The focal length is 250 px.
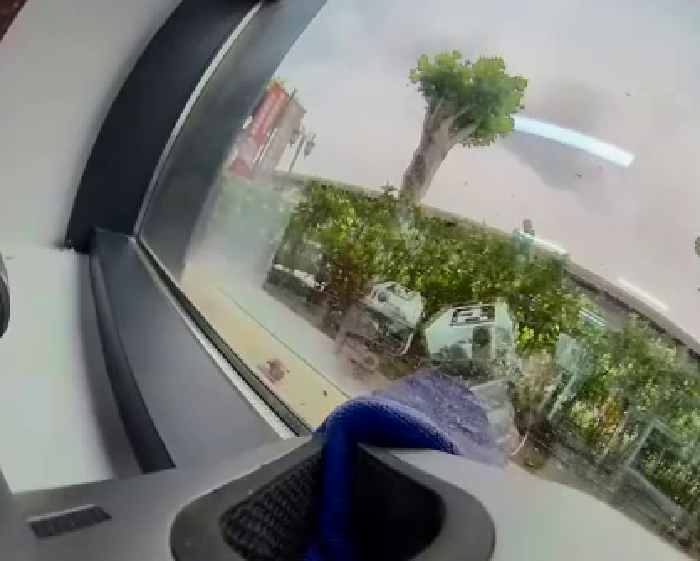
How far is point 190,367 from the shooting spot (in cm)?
17.4

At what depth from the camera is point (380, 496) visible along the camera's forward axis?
0.071 m

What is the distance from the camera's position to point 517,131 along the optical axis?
0.449ft

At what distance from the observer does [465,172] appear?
0.494ft

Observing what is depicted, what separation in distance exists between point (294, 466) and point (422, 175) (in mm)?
177

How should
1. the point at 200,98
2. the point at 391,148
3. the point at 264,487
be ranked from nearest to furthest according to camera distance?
the point at 264,487
the point at 391,148
the point at 200,98

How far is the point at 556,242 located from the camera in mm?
118

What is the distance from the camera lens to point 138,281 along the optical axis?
10.13 inches

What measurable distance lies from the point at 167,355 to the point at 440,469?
206mm

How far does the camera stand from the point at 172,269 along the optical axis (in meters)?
0.323

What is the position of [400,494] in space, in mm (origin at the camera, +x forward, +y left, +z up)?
(63, -17, -67)

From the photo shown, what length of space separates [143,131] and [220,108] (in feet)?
0.499

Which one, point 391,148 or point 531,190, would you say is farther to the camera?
point 391,148

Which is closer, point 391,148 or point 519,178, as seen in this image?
point 519,178

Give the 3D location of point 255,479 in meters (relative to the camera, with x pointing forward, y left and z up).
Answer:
(0.057, 0.027, -0.057)

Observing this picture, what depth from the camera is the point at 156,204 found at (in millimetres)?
405

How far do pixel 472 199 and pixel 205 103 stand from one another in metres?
0.515

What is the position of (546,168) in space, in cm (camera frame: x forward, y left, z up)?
(12.6, -11.5, 6.9)

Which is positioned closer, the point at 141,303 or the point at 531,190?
the point at 531,190

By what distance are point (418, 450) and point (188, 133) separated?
0.571m

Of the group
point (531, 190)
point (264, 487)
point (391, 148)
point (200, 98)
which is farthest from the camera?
point (200, 98)

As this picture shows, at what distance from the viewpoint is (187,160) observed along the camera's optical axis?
379 mm

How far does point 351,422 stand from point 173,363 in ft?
0.519
